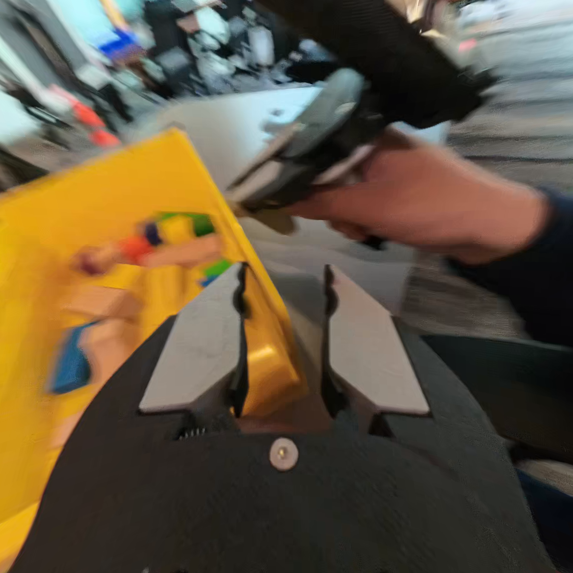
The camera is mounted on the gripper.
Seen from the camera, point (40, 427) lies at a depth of 18.3 centimetres.
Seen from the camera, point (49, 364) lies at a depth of 21.4 centimetres.
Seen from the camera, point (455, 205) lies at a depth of 14.4 centimetres.
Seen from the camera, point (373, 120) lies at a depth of 11.7 centimetres.
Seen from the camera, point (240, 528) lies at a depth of 4.0 centimetres.
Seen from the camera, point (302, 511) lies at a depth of 4.2 centimetres.
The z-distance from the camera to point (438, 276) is 106.7 centimetres.
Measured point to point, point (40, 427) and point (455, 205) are 33.0 centimetres apart.
